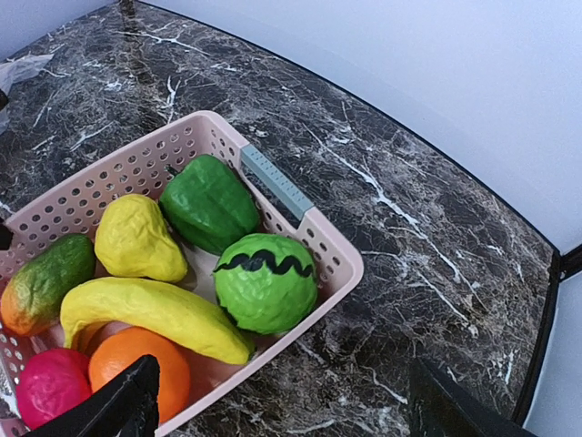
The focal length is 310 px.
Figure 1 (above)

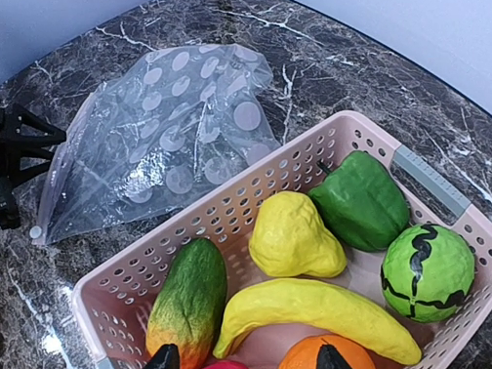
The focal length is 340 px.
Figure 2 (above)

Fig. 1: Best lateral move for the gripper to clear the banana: right.
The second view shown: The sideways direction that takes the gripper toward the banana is right.
